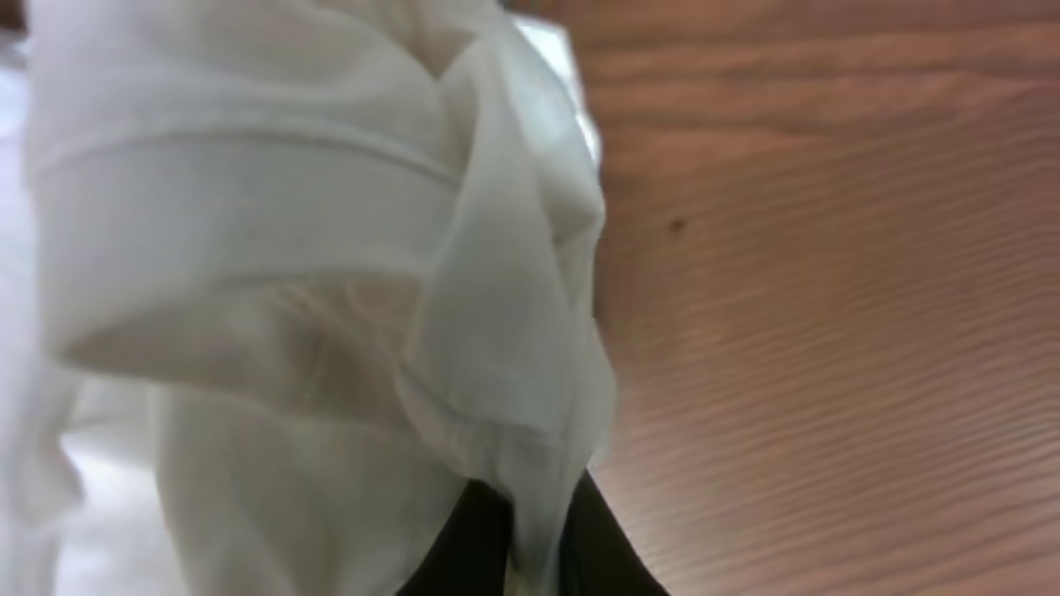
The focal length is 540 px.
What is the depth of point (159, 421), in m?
0.152
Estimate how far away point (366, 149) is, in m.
0.162
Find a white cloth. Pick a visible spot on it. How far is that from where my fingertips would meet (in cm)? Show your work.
Where the fingertips would meet: at (529, 489), depth: about 9.5 cm
White cloth: at (298, 249), depth: about 15.8 cm
Ahead = object depth - fingertip depth = 15.8 - 9.5 = 6.3 cm
Right of the fingertips: about -6.8 cm
Down from the fingertips: about -4.8 cm
Straight-line distance = sqrt(ahead^2 + right^2 + down^2) = sqrt(6.3^2 + (-6.8)^2 + (-4.8)^2) = 10.4 cm
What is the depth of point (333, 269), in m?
0.158
